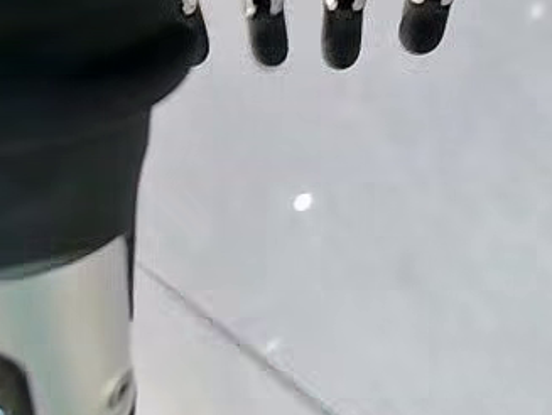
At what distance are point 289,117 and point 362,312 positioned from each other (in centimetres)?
23.2

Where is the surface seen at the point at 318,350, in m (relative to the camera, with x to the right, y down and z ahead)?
(0.048, 0.160, 0.608)

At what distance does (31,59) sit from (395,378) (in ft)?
1.80

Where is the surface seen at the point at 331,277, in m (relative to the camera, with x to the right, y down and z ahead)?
(0.061, 0.076, 0.586)

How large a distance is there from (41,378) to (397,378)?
0.49 meters

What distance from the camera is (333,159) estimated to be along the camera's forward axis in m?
0.57

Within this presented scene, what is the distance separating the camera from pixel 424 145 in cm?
50.2

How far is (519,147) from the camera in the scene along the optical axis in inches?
17.71

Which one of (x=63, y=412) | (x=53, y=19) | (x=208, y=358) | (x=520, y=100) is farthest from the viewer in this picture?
(x=208, y=358)

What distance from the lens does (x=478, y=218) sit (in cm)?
47.6

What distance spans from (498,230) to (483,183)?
0.04 m

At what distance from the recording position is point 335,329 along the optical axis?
0.59 metres

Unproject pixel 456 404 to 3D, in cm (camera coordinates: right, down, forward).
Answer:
(16.9, 18.3, 50.3)

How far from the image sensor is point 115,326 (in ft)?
0.34

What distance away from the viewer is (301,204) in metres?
0.61

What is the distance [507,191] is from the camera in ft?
1.51

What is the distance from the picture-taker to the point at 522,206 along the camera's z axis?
1.483 feet

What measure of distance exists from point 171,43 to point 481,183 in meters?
0.46

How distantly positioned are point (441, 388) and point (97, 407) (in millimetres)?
460

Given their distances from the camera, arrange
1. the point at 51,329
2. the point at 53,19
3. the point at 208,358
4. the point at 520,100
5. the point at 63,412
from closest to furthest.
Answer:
1. the point at 53,19
2. the point at 51,329
3. the point at 63,412
4. the point at 520,100
5. the point at 208,358

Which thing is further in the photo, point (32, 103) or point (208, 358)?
point (208, 358)

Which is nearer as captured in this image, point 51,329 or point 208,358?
point 51,329

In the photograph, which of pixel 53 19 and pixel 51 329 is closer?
pixel 53 19
